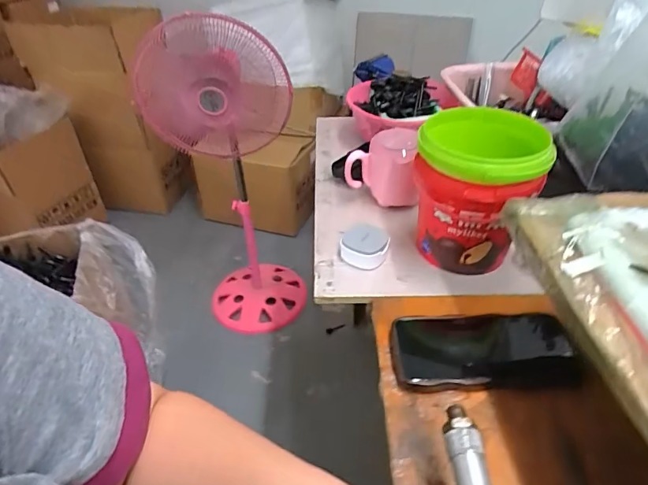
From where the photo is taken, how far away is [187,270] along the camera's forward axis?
1.891m

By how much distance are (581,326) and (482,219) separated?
196 millimetres

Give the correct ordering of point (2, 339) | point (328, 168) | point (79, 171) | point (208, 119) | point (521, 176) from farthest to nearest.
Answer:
1. point (79, 171)
2. point (208, 119)
3. point (328, 168)
4. point (521, 176)
5. point (2, 339)

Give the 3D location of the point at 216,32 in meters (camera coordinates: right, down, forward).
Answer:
(-0.227, -0.443, 0.951)

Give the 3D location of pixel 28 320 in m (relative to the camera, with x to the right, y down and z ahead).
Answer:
(-0.129, 0.034, 0.197)

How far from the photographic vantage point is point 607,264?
0.302 metres

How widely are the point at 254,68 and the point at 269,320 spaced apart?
2.484ft

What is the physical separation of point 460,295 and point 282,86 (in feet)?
2.350

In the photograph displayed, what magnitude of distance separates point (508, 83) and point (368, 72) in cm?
26.5

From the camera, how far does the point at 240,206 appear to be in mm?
1295

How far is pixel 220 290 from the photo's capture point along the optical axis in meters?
1.506

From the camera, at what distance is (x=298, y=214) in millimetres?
1677

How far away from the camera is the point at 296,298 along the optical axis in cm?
147.1

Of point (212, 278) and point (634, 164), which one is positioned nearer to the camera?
point (634, 164)

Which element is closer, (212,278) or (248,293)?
(248,293)

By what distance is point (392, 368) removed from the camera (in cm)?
42.8

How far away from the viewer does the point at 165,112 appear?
1059mm

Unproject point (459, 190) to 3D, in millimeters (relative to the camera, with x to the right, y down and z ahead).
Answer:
(135, -52, 446)

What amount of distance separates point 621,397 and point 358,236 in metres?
0.329

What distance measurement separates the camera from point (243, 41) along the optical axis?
3.113ft

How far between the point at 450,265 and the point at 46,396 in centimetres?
42.2

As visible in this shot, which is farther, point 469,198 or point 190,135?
point 190,135

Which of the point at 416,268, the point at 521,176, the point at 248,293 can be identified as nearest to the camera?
the point at 521,176
